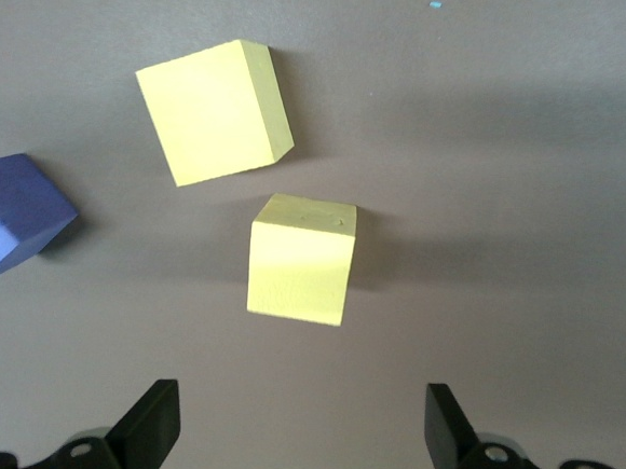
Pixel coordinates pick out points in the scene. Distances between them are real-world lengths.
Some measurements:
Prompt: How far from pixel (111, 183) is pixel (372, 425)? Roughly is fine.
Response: Approx. 29 centimetres

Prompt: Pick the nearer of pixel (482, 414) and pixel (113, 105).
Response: Pixel (113, 105)

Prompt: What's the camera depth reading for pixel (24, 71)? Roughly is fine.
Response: Approx. 29 centimetres

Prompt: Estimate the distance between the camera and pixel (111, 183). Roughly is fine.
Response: Approx. 31 centimetres

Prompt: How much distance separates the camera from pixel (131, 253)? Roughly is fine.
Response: Approx. 33 centimetres

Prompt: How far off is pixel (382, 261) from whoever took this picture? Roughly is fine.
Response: Approx. 30 centimetres

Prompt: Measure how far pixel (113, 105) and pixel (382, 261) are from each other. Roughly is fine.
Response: Approx. 22 centimetres

